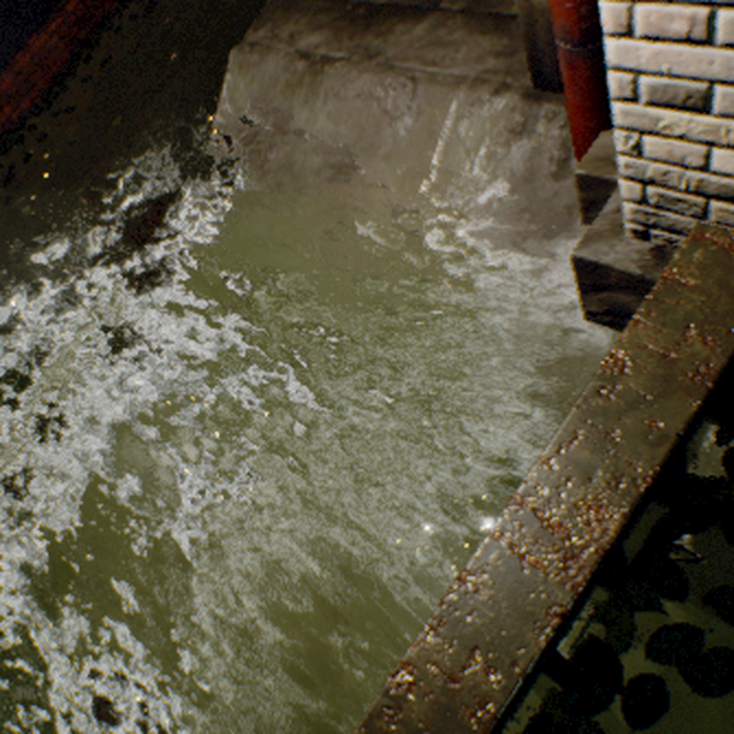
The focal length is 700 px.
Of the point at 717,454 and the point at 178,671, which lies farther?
the point at 178,671

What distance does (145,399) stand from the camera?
3.76 meters

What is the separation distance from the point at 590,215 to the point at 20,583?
3166mm

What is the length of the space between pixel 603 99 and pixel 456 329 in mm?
913

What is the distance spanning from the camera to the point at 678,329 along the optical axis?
1.87 meters

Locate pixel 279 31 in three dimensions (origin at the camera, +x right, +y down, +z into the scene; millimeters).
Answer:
(-470, -1728, 3586)

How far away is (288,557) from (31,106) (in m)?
6.80

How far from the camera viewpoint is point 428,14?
3210mm

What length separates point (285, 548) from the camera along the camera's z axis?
2.76 metres

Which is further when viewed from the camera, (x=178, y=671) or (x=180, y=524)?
(x=180, y=524)

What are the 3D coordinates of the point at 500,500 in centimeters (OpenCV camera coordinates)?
(45, 47, 258)

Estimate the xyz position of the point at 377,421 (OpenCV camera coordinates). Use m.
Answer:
(0.02, 0.21, 2.78)

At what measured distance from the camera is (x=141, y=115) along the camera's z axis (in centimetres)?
844

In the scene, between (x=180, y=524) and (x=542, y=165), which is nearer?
(x=542, y=165)

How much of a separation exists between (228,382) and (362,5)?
194cm

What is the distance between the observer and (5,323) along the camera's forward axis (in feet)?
26.5

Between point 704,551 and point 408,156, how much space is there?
184cm

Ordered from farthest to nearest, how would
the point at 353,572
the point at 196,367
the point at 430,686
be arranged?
the point at 196,367 > the point at 353,572 > the point at 430,686

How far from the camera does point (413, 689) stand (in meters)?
1.67

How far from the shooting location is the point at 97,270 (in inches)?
347

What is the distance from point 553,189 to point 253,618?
6.44 ft

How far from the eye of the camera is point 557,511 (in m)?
1.76

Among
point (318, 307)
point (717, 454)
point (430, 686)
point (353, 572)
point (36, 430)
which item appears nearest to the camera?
point (430, 686)
